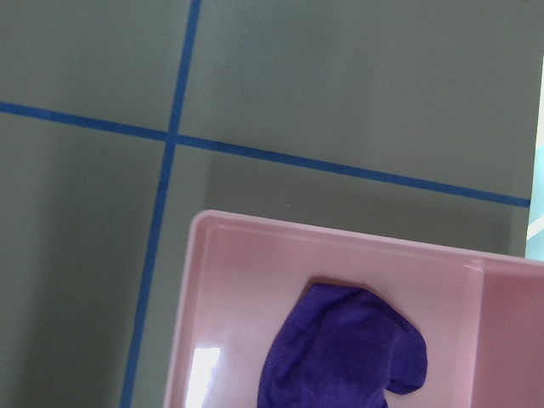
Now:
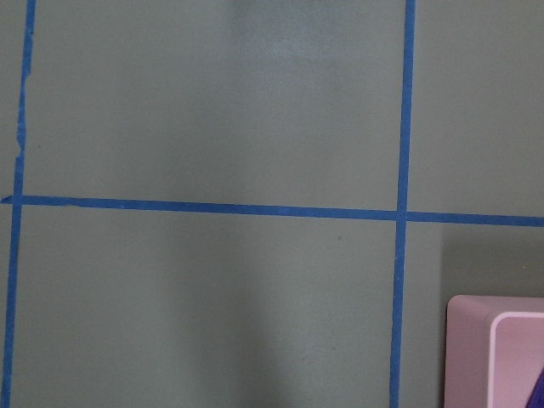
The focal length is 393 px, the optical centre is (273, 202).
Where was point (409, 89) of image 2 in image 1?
[196, 16]
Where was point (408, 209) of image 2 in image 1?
[179, 132]
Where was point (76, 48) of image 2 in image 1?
out of view
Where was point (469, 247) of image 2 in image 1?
[235, 178]
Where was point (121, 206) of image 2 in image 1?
out of view
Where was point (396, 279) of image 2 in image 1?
[157, 200]
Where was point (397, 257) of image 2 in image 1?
[161, 179]
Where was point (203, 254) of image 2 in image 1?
out of view
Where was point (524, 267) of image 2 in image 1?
[286, 203]
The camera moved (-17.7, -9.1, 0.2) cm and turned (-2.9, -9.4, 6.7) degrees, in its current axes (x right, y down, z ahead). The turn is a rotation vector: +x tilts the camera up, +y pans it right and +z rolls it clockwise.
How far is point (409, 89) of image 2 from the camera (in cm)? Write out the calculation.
Match in image 1: (196, 16)
Lens distortion: small
With the camera's turn undone = (196, 16) rotated by (2.9, 9.4, -6.7) degrees = (238, 2)
Shift in x = 238 − 409 = -171 px
Pixels from centre = 238 − 273 = -35 px
Depth = (focal length × move right − pixels from centre × move ahead) / shift = (393 × (-17.7) − (-35) × 0.2) / (-171) = (-6956.1 − (-7)) / (-171) = -6949.1 / (-171) = 40.6 cm
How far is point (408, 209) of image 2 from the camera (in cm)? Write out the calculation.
Match in image 1: (179, 132)
Lens distortion: small
With the camera's turn undone = (179, 132) rotated by (2.9, 9.4, -6.7) degrees = (236, 121)
Shift in x = 236 − 408 = -172 px
Pixels from centre = 236 − 273 = -37 px
Depth = (focal length × move right − pixels from centre × move ahead) / shift = (393 × (-17.7) − (-37) × 0.2) / (-172) = (-6956.1 − (-7.4)) / (-172) = -6948.7 / (-172) = 40.4 cm
